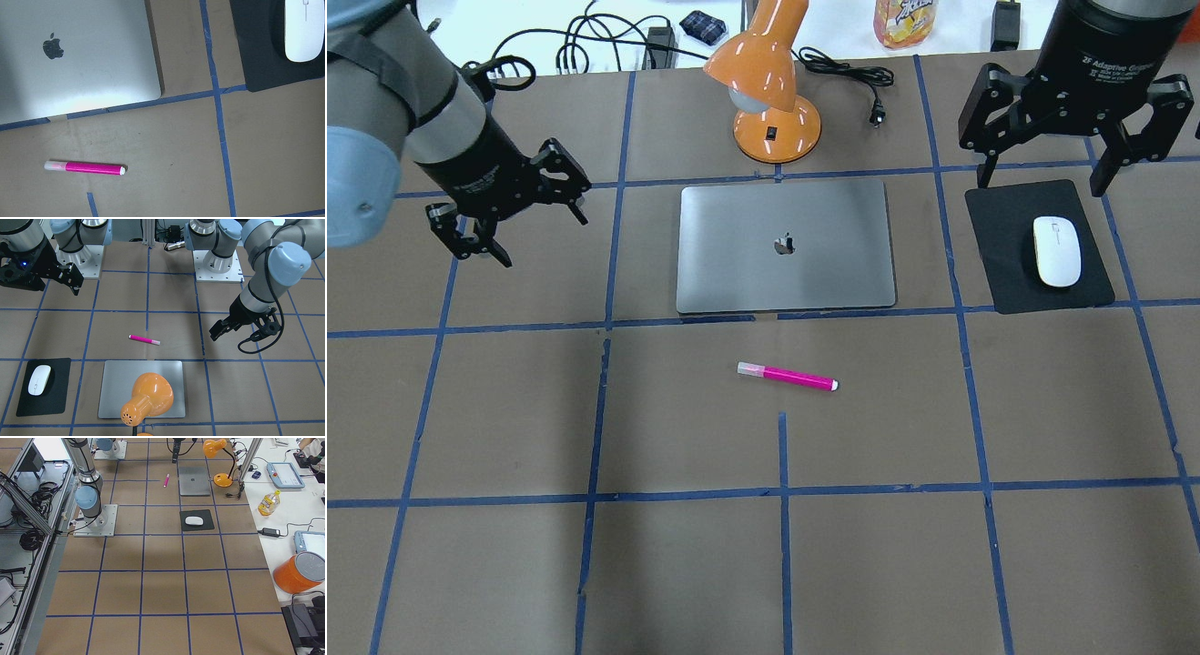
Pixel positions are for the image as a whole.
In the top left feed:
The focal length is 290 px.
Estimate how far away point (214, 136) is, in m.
0.491
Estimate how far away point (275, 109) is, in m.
0.480
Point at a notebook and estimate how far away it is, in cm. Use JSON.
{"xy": [75, 51], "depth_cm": 45.0}
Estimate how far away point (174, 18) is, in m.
0.446
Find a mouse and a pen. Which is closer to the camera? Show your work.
Mouse: pixel (305, 27), depth ≈ 42.9 cm
Pen: pixel (85, 167), depth ≈ 49.5 cm
Depths: 42.9 < 49.5
Closer to the camera: mouse
